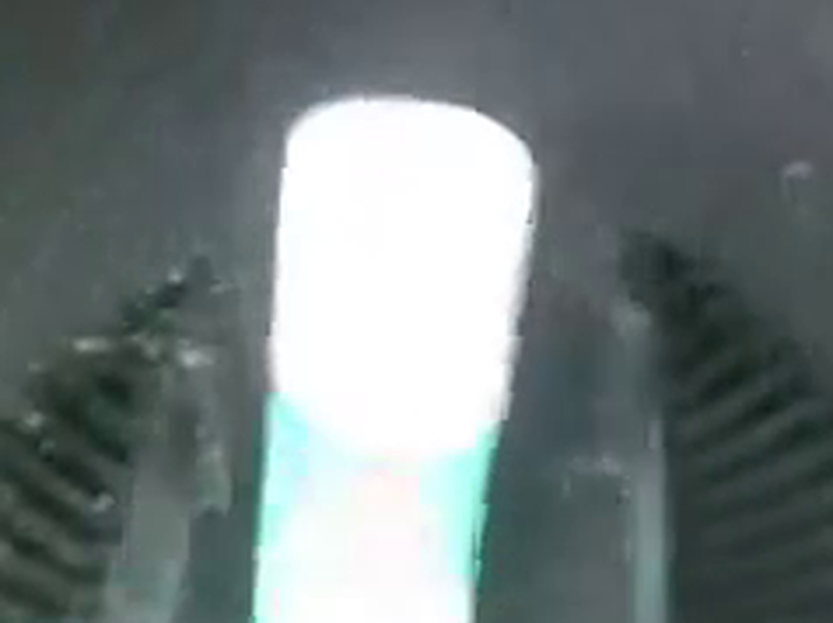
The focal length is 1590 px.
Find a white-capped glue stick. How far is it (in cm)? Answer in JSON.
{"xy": [407, 197], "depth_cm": 12.2}
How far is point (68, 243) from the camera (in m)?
0.14
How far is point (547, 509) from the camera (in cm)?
15.5
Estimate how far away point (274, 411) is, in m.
0.13
